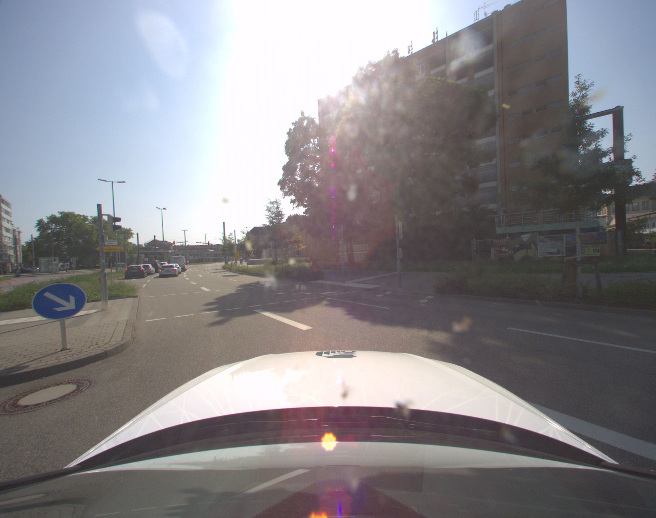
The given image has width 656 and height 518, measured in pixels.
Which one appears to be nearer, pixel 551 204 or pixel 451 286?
pixel 551 204

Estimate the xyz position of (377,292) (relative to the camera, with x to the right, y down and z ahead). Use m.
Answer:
(1.96, 1.52, 10.70)

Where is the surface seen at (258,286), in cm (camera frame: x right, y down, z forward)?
(-446, 174, 1480)

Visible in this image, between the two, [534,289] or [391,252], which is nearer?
[534,289]

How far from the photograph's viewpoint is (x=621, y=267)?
1166cm

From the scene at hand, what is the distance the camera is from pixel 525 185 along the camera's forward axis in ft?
27.1

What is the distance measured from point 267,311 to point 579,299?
9.00 meters

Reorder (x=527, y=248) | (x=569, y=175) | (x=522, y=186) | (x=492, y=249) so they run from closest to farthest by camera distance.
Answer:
1. (x=569, y=175)
2. (x=522, y=186)
3. (x=527, y=248)
4. (x=492, y=249)

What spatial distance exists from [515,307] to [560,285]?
5.78 ft

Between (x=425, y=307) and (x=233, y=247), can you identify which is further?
(x=233, y=247)

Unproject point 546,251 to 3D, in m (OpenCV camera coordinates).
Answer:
(12.60, -0.34, 14.43)

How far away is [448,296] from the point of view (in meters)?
9.17

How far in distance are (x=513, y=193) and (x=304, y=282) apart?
12253 mm

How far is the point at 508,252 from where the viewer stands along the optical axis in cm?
1570

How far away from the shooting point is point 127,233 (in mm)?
4597

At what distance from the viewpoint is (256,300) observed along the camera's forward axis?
31.6 ft

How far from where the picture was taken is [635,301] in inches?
236

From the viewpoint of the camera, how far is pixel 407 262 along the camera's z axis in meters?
24.5

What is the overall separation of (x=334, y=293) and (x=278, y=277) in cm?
1079

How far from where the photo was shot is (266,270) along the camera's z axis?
922 inches

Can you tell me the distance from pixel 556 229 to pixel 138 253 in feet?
66.4

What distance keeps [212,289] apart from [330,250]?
29.7m

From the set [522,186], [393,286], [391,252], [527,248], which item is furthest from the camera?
[391,252]
